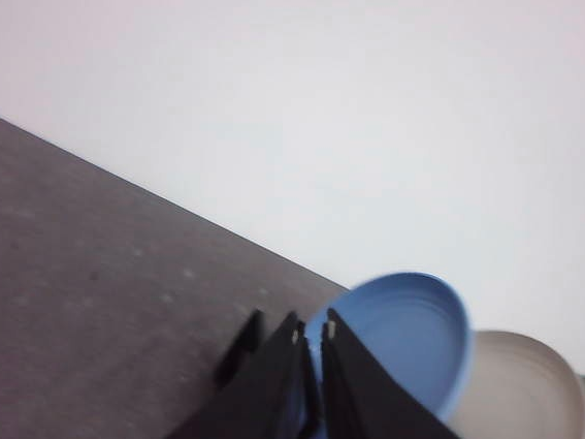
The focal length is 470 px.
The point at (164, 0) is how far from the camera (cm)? Maybe 65.1 centimetres.
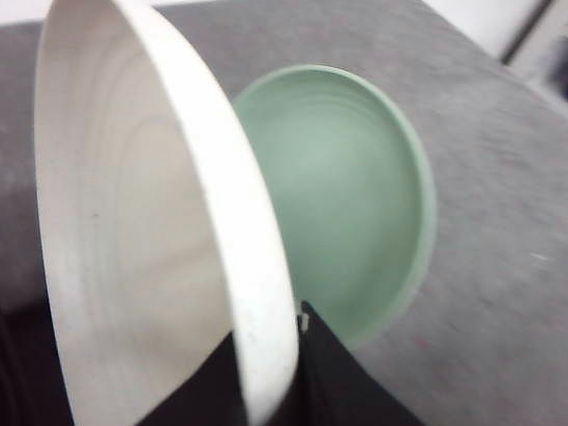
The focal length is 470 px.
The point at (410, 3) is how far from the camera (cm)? Maybe 82.3 centimetres.
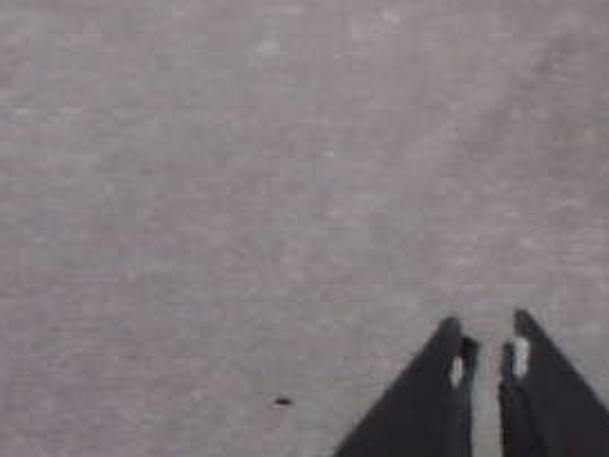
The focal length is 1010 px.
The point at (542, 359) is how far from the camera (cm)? Maybe 10.9 centimetres.
